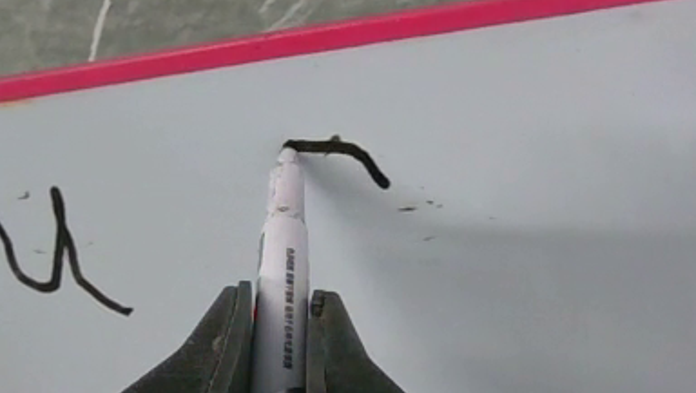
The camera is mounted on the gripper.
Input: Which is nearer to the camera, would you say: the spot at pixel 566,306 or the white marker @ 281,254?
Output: The white marker @ 281,254.
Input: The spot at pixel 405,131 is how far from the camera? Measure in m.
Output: Roughly 0.198 m.
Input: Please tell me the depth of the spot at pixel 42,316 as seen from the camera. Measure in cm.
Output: Roughly 22.7 cm.
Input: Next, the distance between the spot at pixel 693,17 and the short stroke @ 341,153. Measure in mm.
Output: Roughly 87 mm.
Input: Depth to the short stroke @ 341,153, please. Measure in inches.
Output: Roughly 8.0 in.
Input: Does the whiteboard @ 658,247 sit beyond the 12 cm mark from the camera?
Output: Yes.
